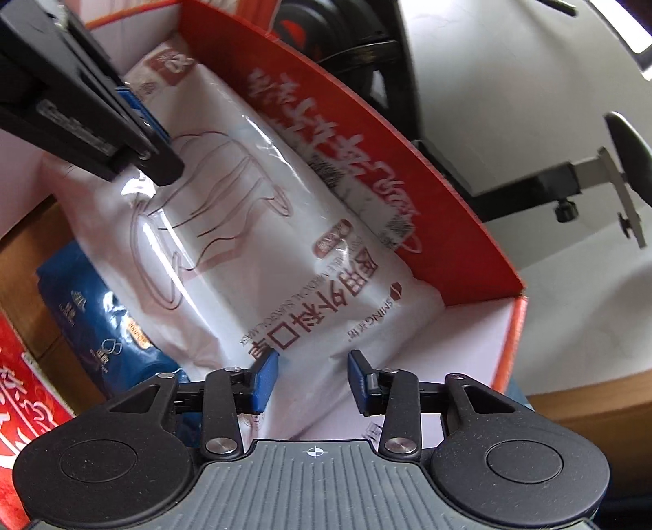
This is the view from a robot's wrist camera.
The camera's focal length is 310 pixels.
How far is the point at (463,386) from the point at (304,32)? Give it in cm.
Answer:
Straight line: 75.4 centimetres.
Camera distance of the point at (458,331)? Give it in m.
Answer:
0.170 metres from the camera.
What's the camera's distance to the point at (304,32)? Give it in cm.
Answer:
Estimated at 52.0 centimetres.
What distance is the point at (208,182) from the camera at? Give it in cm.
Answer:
Its depth is about 14.7 centimetres.
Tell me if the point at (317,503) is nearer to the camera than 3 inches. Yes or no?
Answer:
Yes
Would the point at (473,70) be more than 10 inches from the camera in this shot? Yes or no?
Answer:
Yes
